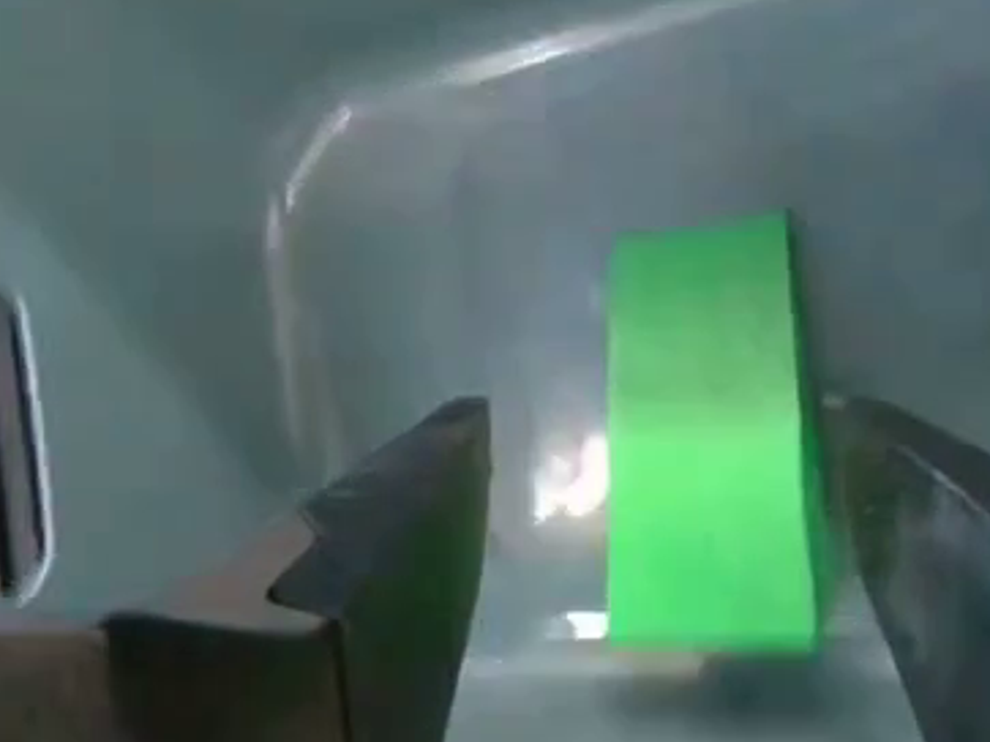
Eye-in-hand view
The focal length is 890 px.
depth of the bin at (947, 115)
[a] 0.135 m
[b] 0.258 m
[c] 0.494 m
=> a
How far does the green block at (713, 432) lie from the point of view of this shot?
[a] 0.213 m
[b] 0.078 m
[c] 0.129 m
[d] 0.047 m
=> c
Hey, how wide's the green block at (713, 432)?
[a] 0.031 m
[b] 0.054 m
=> a
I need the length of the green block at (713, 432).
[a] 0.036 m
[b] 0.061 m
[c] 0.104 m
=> b
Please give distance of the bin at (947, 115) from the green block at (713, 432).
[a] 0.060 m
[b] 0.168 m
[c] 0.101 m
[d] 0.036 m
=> a
